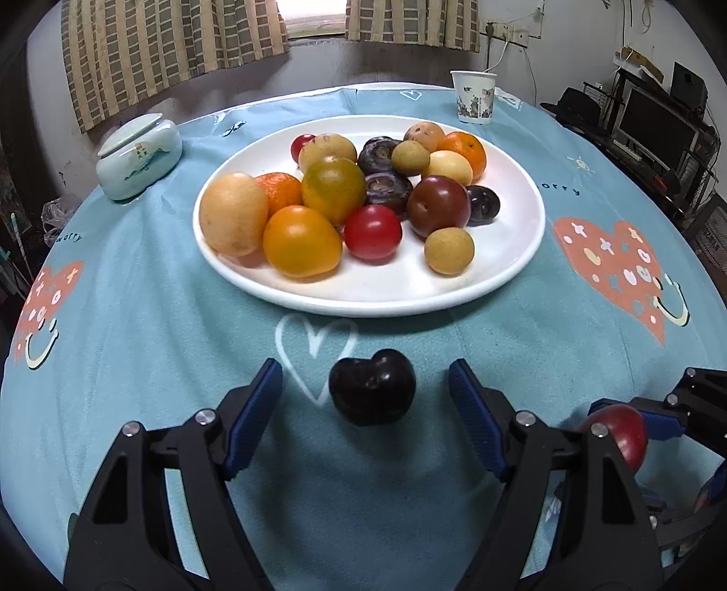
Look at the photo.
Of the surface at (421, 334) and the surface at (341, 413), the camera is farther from the surface at (421, 334).
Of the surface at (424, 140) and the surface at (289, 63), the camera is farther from the surface at (289, 63).
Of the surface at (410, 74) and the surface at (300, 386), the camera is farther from the surface at (410, 74).
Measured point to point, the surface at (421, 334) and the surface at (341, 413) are 0.056 meters apart.
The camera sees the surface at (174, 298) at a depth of 0.149 meters.
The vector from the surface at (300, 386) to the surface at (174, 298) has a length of 0.103 meters.
